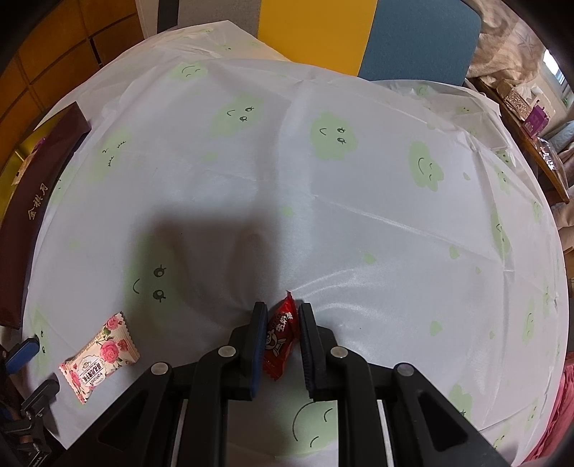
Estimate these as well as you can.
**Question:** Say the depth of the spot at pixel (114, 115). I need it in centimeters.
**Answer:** Around 17.7cm.

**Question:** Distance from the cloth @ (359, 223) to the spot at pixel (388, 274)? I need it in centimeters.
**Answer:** Around 4.1cm.

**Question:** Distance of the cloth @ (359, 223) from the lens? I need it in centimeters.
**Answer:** Around 14.6cm.

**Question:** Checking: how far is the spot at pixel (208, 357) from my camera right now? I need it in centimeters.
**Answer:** Around 7.5cm.

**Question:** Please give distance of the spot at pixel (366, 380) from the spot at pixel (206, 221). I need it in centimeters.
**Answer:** Around 12.6cm.

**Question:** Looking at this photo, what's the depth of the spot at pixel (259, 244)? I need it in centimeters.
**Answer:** Around 13.5cm.

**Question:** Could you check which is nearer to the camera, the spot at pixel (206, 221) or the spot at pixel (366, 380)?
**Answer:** The spot at pixel (366, 380).

